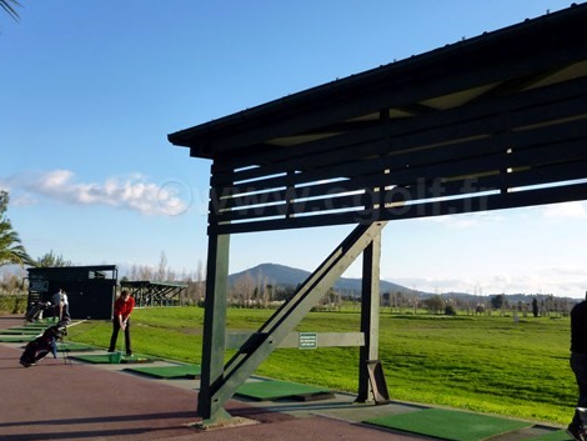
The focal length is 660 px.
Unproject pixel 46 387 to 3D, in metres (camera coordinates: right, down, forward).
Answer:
(-4.45, 3.02, 12.25)

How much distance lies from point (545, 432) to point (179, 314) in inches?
1855

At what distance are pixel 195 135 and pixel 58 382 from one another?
6.20m

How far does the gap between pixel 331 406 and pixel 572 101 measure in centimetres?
637

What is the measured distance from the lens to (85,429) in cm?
873

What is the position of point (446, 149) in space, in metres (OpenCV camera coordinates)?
(1.58, -0.74, 6.73)

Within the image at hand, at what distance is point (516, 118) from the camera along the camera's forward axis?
20.1ft

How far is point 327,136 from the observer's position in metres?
8.73

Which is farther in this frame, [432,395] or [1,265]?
[1,265]

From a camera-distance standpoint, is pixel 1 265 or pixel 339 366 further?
pixel 1 265

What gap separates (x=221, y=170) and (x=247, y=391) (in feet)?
13.3

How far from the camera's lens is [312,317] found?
5343 centimetres

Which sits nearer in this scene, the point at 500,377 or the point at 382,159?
the point at 382,159

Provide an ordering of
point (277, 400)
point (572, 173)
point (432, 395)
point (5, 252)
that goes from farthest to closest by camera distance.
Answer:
point (5, 252), point (432, 395), point (277, 400), point (572, 173)

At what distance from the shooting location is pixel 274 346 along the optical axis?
30.8 feet

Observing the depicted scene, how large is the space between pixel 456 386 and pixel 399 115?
11.0m

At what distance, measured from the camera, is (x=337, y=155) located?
8.15 metres

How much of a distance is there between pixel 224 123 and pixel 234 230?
152cm

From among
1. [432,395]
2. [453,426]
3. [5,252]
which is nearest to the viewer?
[453,426]

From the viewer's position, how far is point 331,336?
1058 cm

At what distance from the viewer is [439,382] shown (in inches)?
700

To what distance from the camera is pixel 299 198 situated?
338 inches

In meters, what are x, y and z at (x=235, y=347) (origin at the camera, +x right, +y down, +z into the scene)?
(-0.82, 1.80, 9.45)
